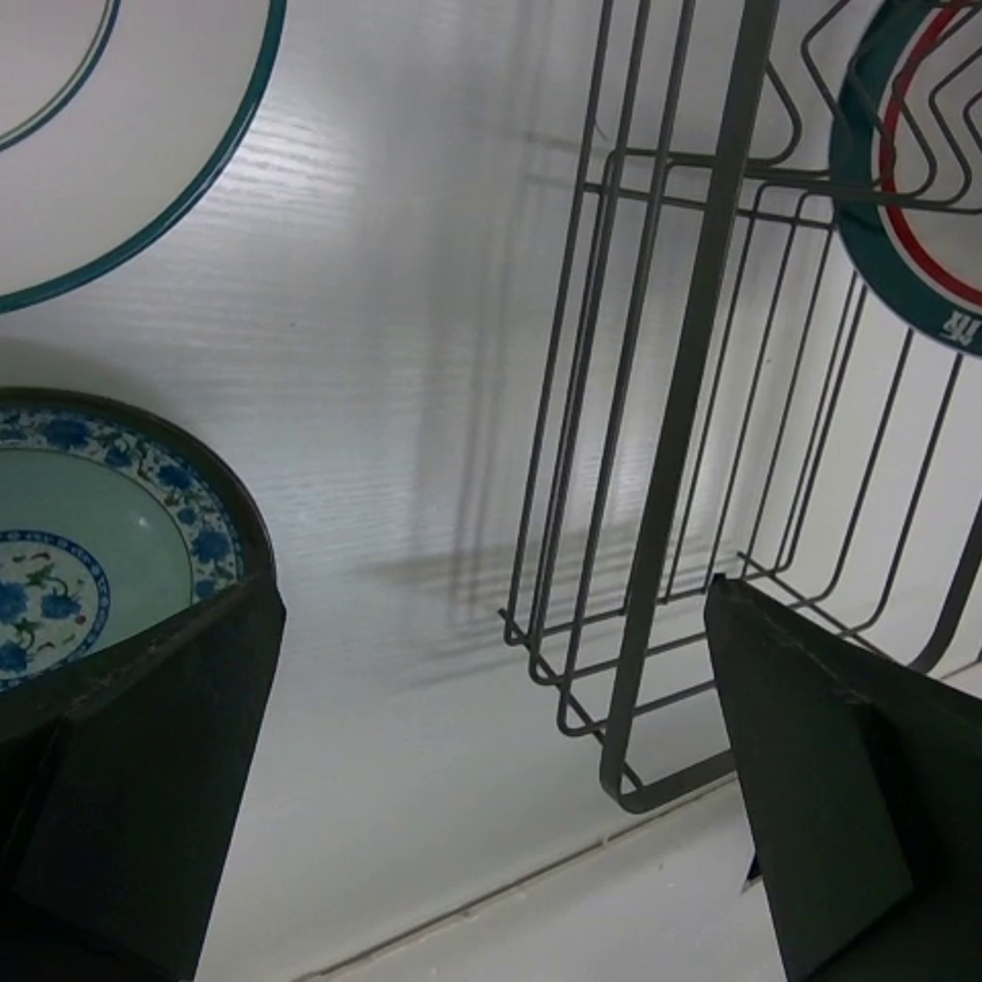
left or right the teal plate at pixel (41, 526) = left
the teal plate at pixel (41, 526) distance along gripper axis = 64 millimeters
